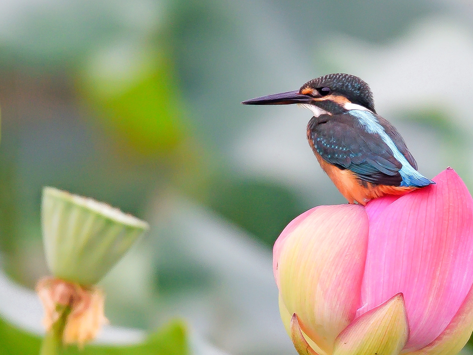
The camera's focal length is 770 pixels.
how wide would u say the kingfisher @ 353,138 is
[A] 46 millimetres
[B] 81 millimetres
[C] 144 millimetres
[A]
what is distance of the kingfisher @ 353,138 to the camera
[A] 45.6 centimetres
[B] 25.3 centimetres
[A]
